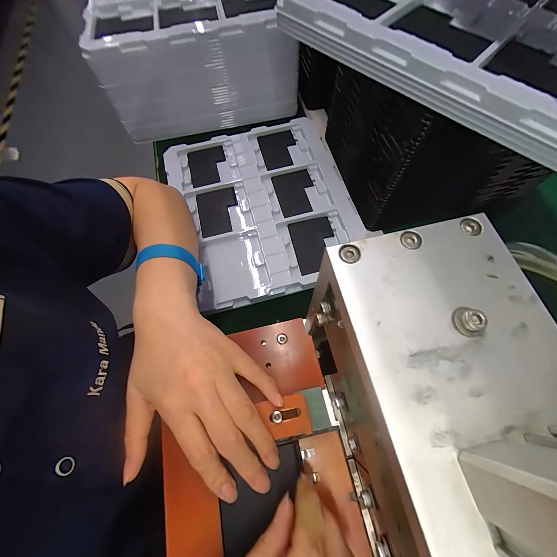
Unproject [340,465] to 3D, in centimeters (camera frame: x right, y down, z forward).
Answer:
(4.7, 14.1, 19.8)

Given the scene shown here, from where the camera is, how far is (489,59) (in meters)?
0.231

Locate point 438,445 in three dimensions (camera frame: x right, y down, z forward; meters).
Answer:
(0.055, 0.058, 0.091)

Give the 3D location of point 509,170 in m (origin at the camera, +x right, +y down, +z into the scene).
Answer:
(0.317, -0.147, 0.359)

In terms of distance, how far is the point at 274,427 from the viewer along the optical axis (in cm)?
20.1

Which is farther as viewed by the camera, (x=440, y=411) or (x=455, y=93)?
(x=455, y=93)

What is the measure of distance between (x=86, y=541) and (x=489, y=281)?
0.967 ft

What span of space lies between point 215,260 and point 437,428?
0.357 metres

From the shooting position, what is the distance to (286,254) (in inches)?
14.80

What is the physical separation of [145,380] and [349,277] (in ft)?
0.569

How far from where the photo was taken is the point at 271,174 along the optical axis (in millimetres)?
438

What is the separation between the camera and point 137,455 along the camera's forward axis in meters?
0.189

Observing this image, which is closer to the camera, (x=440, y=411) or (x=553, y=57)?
(x=440, y=411)

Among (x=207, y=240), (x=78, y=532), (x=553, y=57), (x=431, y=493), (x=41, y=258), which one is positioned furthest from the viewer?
(x=207, y=240)

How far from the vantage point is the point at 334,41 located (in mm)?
265

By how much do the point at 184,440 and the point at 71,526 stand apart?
0.312 feet

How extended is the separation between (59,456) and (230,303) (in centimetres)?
21.4

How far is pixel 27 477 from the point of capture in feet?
0.545

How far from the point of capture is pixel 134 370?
7.98 inches

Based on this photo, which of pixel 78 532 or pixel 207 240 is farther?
pixel 207 240

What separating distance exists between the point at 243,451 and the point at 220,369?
0.058 m

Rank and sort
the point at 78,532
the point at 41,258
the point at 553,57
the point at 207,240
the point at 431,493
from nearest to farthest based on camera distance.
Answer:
1. the point at 431,493
2. the point at 78,532
3. the point at 41,258
4. the point at 553,57
5. the point at 207,240

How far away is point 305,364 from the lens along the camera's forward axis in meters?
0.229
